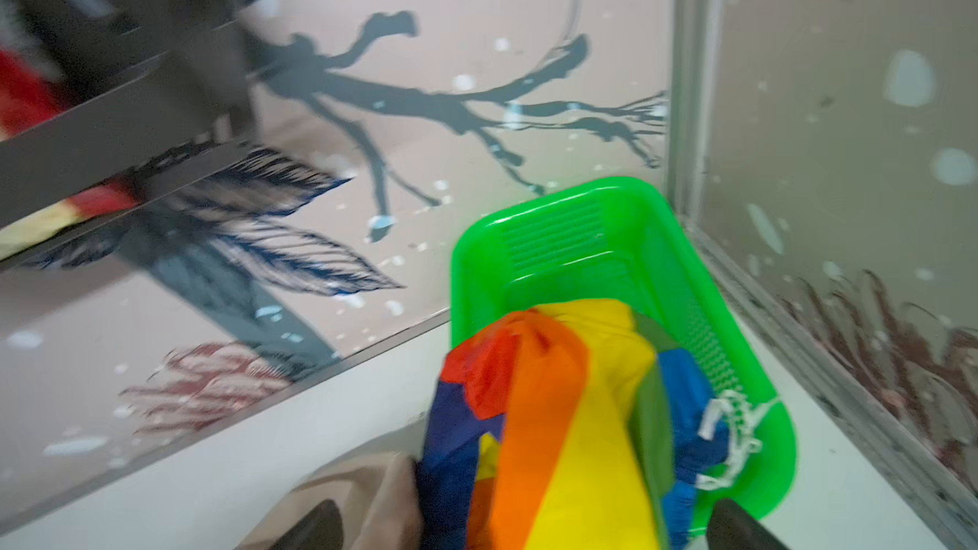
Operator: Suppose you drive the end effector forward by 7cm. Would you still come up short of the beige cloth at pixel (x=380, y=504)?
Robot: Yes
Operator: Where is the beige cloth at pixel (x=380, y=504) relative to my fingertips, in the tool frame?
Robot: Left: 10.6cm; down: 15.9cm; forward: 12.2cm
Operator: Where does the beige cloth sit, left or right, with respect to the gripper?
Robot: left
